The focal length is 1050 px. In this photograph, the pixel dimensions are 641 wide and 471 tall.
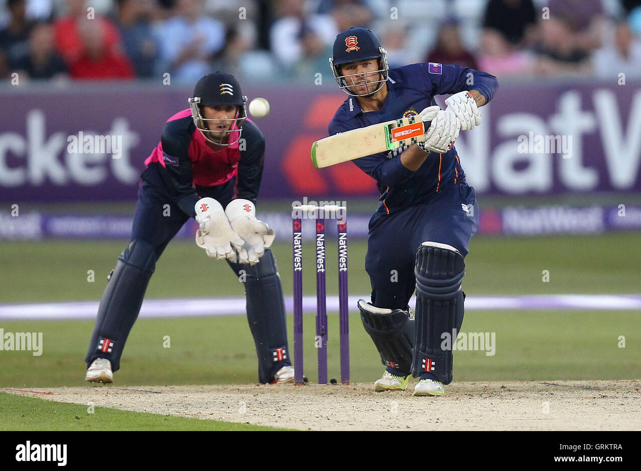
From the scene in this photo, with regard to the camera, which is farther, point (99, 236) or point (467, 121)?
point (99, 236)

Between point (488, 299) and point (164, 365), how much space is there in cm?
351

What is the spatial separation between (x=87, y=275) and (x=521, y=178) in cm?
515

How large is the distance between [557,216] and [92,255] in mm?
5480

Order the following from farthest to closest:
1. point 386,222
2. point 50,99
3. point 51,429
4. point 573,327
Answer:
point 50,99, point 573,327, point 386,222, point 51,429

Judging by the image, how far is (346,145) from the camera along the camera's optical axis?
537 centimetres

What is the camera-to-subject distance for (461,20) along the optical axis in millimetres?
15617

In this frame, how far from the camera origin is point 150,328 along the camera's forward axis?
333 inches

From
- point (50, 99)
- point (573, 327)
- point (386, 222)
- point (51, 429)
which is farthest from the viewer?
point (50, 99)

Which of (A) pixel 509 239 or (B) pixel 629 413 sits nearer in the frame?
(B) pixel 629 413

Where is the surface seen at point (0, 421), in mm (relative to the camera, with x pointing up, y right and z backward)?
(-875, -1505, -4921)

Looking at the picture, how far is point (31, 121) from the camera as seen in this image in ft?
40.1

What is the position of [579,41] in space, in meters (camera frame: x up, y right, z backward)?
(2.60, 3.48, -14.06)

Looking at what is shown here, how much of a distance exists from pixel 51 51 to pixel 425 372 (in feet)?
30.1

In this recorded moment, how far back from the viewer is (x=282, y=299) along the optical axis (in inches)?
253

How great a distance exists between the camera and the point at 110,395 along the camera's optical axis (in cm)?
571

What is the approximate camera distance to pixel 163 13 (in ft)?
48.2

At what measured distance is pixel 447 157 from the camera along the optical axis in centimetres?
577

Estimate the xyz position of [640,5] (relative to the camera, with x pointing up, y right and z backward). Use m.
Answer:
(3.43, 4.77, -15.61)

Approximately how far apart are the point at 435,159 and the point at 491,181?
6.85 meters

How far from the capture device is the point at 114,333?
6253mm

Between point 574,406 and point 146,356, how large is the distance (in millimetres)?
3339

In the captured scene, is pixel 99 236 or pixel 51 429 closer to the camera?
pixel 51 429
